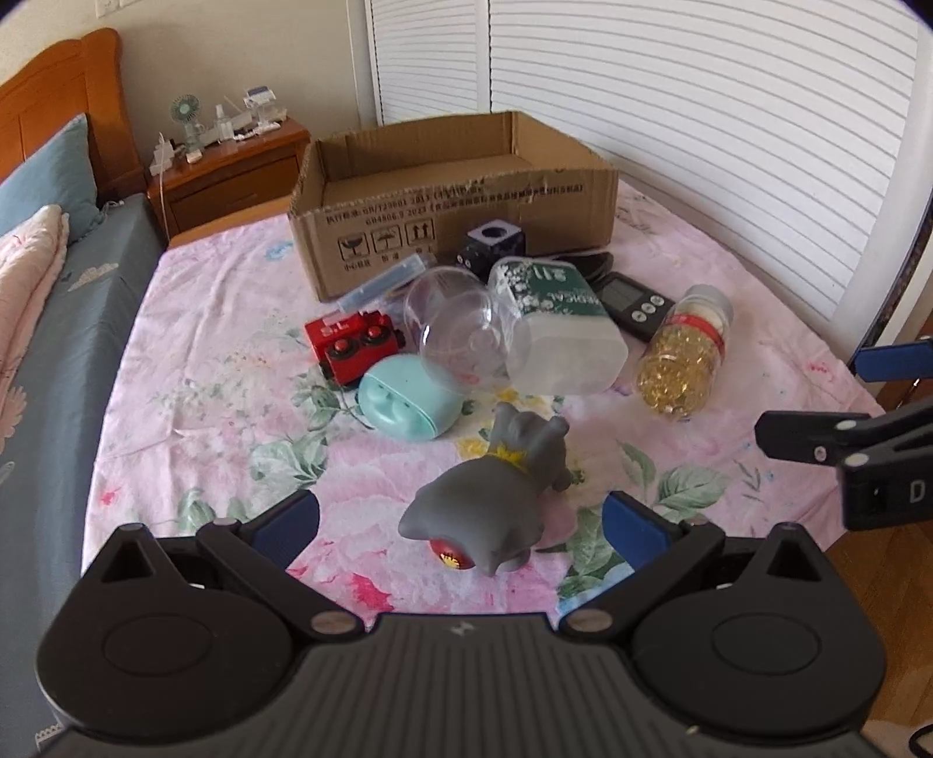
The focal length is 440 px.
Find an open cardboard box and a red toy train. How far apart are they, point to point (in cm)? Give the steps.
Open cardboard box: at (455, 204), depth ~ 29.0 cm
Red toy train: at (356, 344), depth ~ 24.8 cm
Difference across the image ~ 12.0 cm
Depth difference = 29.0 - 24.8 = 4.2 cm
Total distance = sqrt(difference across the image**2 + depth difference**2) = sqrt(12.0**2 + 4.2**2) = 12.7 cm
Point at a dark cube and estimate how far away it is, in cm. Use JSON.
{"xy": [493, 245], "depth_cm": 27.5}
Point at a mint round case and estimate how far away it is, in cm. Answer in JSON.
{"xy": [409, 403], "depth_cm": 22.4}
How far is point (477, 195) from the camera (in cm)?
28.8
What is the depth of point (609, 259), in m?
0.33
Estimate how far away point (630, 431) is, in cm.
23.0
